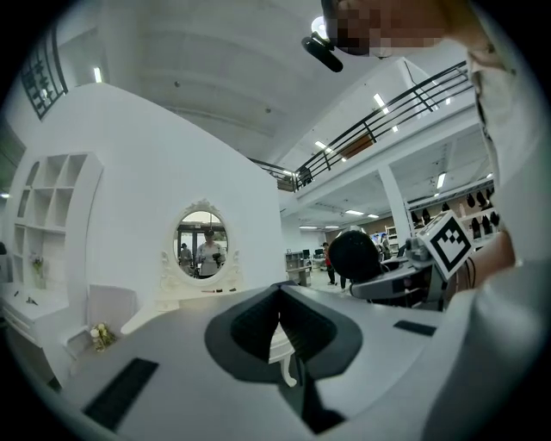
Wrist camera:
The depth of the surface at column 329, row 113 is 3.13 m.
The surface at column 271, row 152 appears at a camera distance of 4.53 m.
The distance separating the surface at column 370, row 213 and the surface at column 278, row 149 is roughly 4.53 m.
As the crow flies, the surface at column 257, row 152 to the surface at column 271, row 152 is 0.52 m.
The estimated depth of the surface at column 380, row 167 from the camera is 1.73 m.
